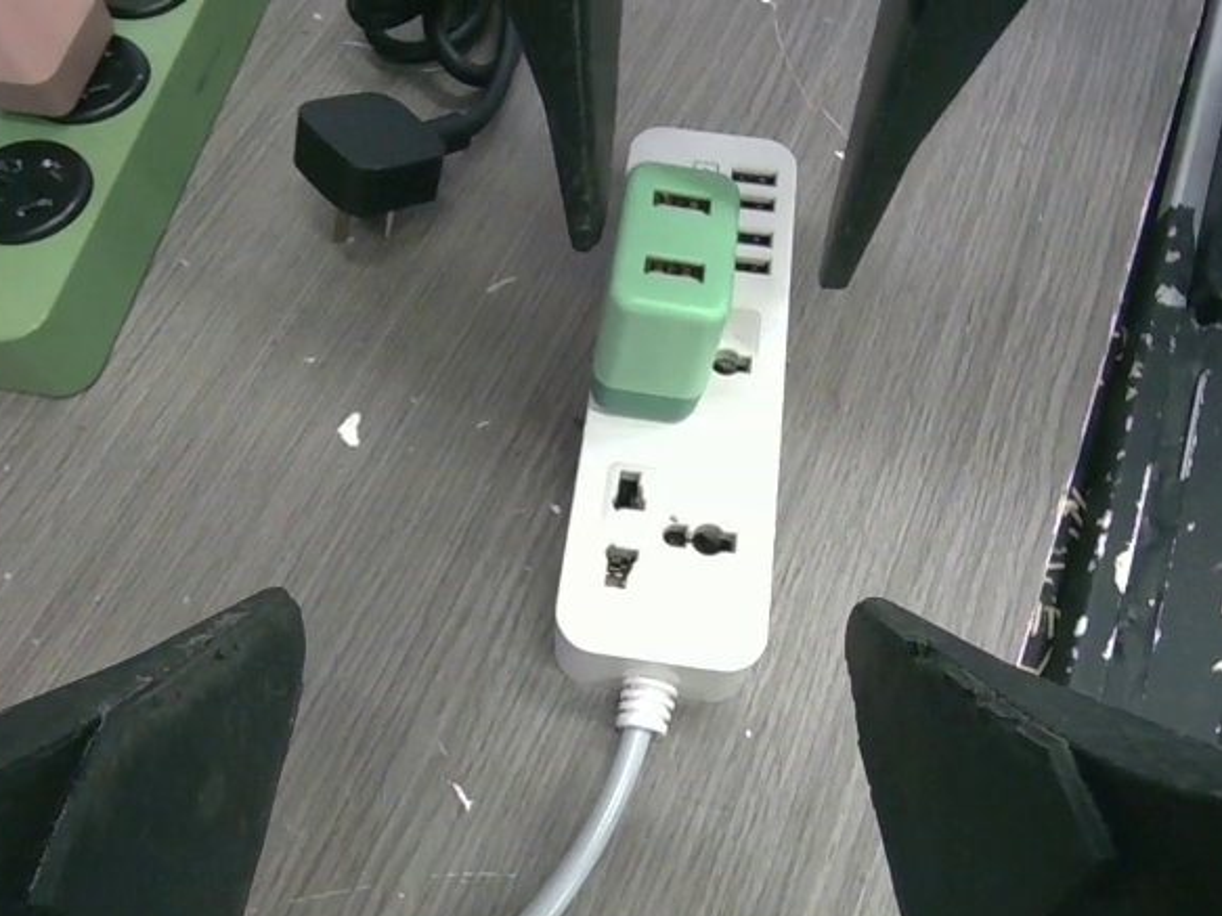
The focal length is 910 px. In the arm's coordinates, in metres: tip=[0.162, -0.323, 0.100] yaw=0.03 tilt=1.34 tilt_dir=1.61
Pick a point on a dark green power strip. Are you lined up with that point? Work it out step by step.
Dark green power strip: at (36, 250)
Going straight down, the gripper lands at: (578, 732)
Offset right in the image: about -0.148 m
Offset up in the image: about 0.121 m
Image right, in the arm's axes = (cos(yaw), sin(yaw)) = (cos(0.03), sin(0.03)) = (1.000, 0.030)
Image up, in the arm's axes = (-sin(yaw), cos(yaw)) = (-0.030, 1.000)
Move = offset right * image right + offset up * image up = -0.148 * (1.000, 0.030) + 0.121 * (-0.030, 1.000) = (-0.152, 0.117) m
New position = tip + move = (0.162, -0.323) + (-0.152, 0.117) = (0.010, -0.206) m
Length of the move = sqrt((-0.152)^2 + 0.117^2) = 0.192 m
Lined up (within 0.02 m)? 0.192 >= 0.02, so no
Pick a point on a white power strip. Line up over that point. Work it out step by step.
White power strip: at (665, 606)
Going straight down, the gripper lands at: (578, 732)
Offset right in the image: about 0.020 m
Offset up in the image: about 0.020 m
Image right, in the arm's axes = (cos(yaw), sin(yaw)) = (cos(0.03), sin(0.03)) = (1.000, 0.030)
Image up, in the arm's axes = (-sin(yaw), cos(yaw)) = (-0.030, 1.000)
Move = offset right * image right + offset up * image up = 0.020 * (1.000, 0.030) + 0.020 * (-0.030, 1.000) = (0.019, 0.021) m
New position = tip + move = (0.162, -0.323) + (0.019, 0.021) = (0.181, -0.302) m
Length of the move = sqrt(0.019^2 + 0.021^2) = 0.028 m
Already lined up (within 0.02 m)? 0.028 >= 0.02, so no
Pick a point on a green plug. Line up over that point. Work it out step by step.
Green plug: at (665, 313)
Going straight down, the gripper lands at: (578, 732)
Offset right in the image: about 0.017 m
Offset up in the image: about 0.068 m
Image right, in the arm's axes = (cos(yaw), sin(yaw)) = (cos(0.03), sin(0.03)) = (1.000, 0.030)
Image up, in the arm's axes = (-sin(yaw), cos(yaw)) = (-0.030, 1.000)
Move = offset right * image right + offset up * image up = 0.017 * (1.000, 0.030) + 0.068 * (-0.030, 1.000) = (0.015, 0.069) m
New position = tip + move = (0.162, -0.323) + (0.015, 0.069) = (0.177, -0.254) m
Length of the move = sqrt(0.015^2 + 0.069^2) = 0.071 m
Already lined up (within 0.02 m)? 0.071 >= 0.02, so no
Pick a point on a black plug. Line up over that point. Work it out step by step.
Black plug: at (369, 151)
Going straight down, the gripper lands at: (578, 732)
Offset right in the image: about -0.059 m
Offset up in the image: about 0.147 m
Image right, in the arm's axes = (cos(yaw), sin(yaw)) = (cos(0.03), sin(0.03)) = (1.000, 0.030)
Image up, in the arm's axes = (-sin(yaw), cos(yaw)) = (-0.030, 1.000)
Move = offset right * image right + offset up * image up = -0.059 * (1.000, 0.030) + 0.147 * (-0.030, 1.000) = (-0.063, 0.145) m
New position = tip + move = (0.162, -0.323) + (-0.063, 0.145) = (0.099, -0.178) m
Length of the move = sqrt((-0.063)^2 + 0.145^2) = 0.158 m
Already lined up (within 0.02 m)? 0.158 >= 0.02, so no
